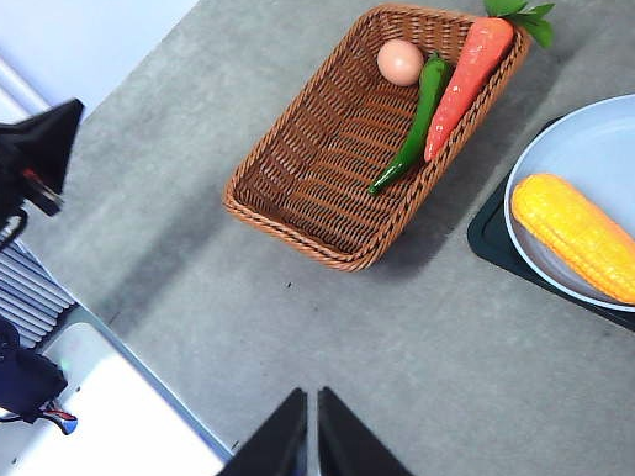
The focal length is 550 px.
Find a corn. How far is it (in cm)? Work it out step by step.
Pixel: (586, 238)
Opposite edges: (568, 267), (610, 219)
Apparent size = √((610 - 568)² + (267 - 219)²) = 64 px
Real size ≈ 4.5 cm
Depth = focal length × real size / apparent size = 550 × 4.5 / 64 = 38.7 cm
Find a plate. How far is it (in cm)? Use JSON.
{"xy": [633, 138], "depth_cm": 47.2}
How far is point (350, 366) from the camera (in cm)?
48.5
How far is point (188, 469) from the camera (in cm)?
49.7
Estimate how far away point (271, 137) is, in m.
0.575
